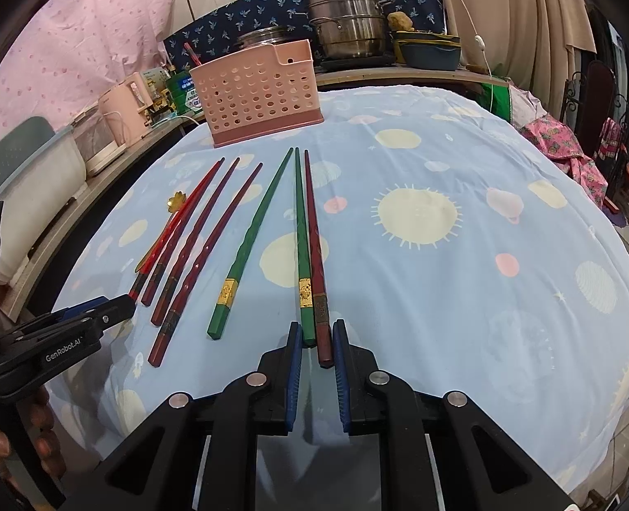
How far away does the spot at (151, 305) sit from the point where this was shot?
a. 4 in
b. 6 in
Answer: b. 6 in
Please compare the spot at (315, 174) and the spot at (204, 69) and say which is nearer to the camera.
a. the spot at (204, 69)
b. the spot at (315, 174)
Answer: b. the spot at (315, 174)
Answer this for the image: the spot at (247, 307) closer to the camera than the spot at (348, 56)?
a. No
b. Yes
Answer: b. Yes
